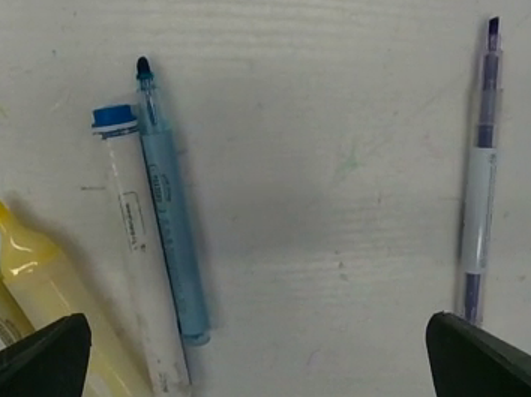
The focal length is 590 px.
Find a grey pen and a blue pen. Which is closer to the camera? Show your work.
Grey pen: at (482, 159), depth ~ 22.1 cm
Blue pen: at (155, 122), depth ~ 20.0 cm
Compare the depths: 20.0 < 22.1
Closer: blue pen
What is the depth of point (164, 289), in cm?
21.2
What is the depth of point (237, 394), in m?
0.237
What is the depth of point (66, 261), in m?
0.209
